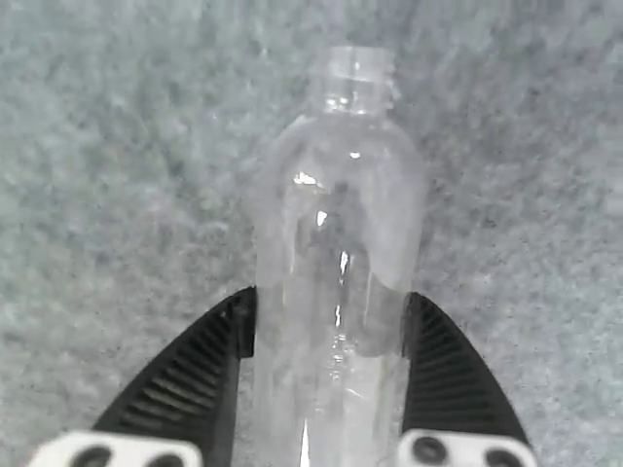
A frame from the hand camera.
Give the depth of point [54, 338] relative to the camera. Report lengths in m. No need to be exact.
about 0.15 metres
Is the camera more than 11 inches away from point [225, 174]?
nope
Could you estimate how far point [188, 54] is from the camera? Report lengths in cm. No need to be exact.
about 12 centimetres
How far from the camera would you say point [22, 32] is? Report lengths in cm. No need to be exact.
about 12 centimetres
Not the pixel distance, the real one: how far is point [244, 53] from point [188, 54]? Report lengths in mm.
about 15 millimetres
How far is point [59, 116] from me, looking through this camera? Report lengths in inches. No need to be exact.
about 5 inches
